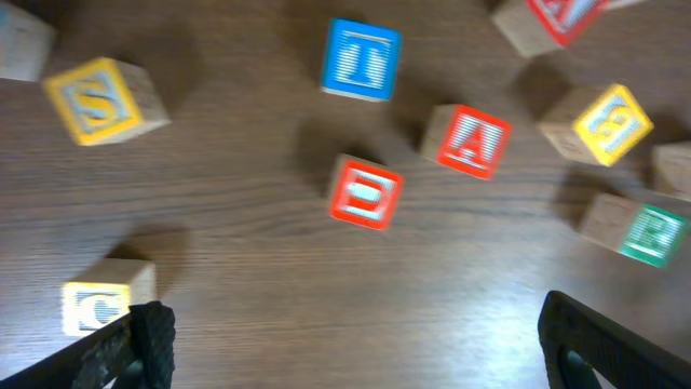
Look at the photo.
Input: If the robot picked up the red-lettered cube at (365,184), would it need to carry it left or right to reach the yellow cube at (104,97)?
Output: left
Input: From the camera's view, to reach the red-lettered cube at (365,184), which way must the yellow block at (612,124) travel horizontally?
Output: left
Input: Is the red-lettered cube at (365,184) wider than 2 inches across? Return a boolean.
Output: False
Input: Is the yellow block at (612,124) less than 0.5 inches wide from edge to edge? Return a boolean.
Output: False
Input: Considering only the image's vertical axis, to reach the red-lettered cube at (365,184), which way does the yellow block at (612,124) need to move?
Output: down
